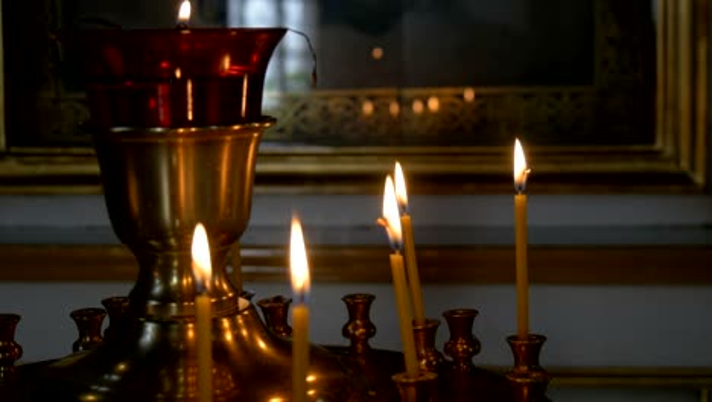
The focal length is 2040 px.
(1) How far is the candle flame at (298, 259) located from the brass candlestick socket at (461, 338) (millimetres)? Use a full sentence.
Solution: A string stretched from the candle flame at (298, 259) to the brass candlestick socket at (461, 338) would measure 246 millimeters.
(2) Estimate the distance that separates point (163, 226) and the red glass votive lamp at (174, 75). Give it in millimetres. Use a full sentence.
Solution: The red glass votive lamp at (174, 75) lies at a distance from point (163, 226) of about 77 millimeters.
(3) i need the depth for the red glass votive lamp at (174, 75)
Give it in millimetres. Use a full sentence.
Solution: From where the picture was taken, the red glass votive lamp at (174, 75) is about 995 millimeters away.
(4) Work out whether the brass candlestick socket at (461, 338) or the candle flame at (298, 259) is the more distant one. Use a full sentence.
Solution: Ranking the brass candlestick socket at (461, 338) and the candle flame at (298, 259) by depth, the farther comes out as the brass candlestick socket.
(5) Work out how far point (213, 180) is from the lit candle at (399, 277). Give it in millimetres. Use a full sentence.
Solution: The lit candle at (399, 277) lies at a distance from point (213, 180) of about 105 millimeters.
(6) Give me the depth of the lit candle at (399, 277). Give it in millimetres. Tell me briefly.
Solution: The lit candle at (399, 277) sits 1009 millimeters from the camera.
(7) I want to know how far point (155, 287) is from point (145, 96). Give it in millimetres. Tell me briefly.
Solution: Straight-line distance, point (155, 287) to point (145, 96): 101 millimeters.
